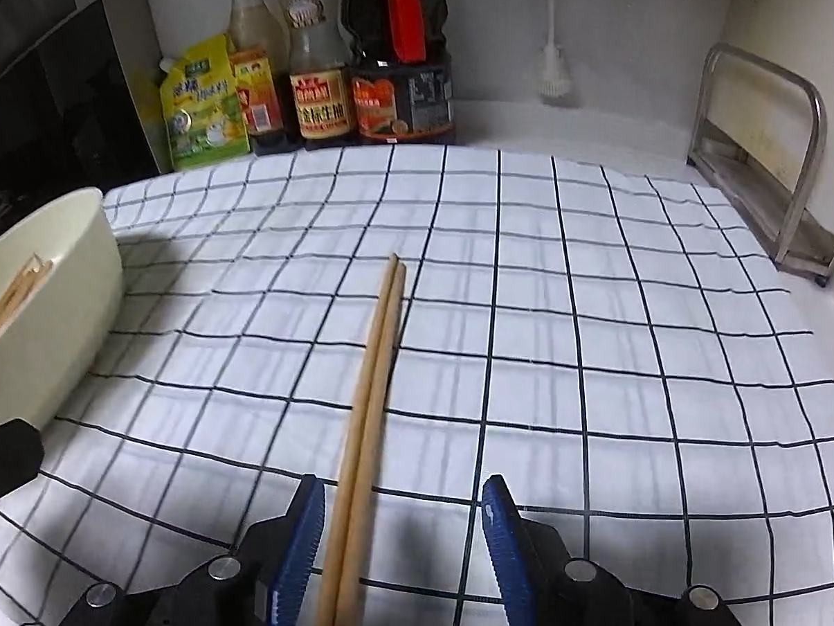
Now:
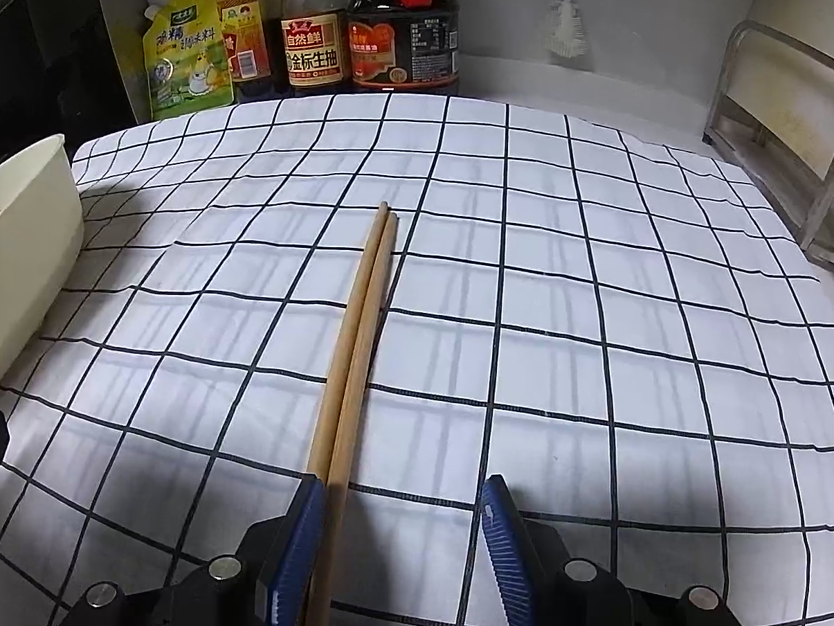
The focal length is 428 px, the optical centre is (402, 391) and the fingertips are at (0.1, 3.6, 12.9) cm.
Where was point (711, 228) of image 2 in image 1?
[685, 253]
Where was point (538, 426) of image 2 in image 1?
[526, 439]
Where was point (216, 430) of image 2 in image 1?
[262, 450]
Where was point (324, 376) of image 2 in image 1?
[349, 404]
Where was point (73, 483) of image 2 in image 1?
[136, 496]
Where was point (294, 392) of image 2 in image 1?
[325, 418]
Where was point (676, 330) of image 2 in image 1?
[646, 351]
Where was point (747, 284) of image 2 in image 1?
[717, 302]
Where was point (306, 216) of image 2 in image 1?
[327, 267]
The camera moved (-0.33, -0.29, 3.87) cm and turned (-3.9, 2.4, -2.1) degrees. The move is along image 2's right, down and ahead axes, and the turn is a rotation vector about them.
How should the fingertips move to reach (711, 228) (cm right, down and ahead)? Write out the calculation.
Match in image 1: (685, 253)
Lens distortion: too large to triangulate
Estimated depth ~ 21.0 cm
Right of the camera ~ 20.2 cm
Down from the camera ~ -10.7 cm
From the fingertips = (right, down, depth) - fingertips = (20.2, -10.7, 21.0) - (0.1, 3.6, 12.9) = (20.1, -14.3, 8.1) cm
Would the fingertips close on that exact spot? no
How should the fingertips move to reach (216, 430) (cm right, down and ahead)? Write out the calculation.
Match in image 1: (262, 450)
Lens distortion: too large to triangulate
Estimated depth ~ 15.0 cm
Right of the camera ~ -7.0 cm
Down from the camera ~ 1.5 cm
From the fingertips = (right, down, depth) - fingertips = (-7.0, 1.5, 15.0) - (0.1, 3.6, 12.9) = (-7.1, -2.1, 2.1) cm
Would the fingertips close on that exact spot? no
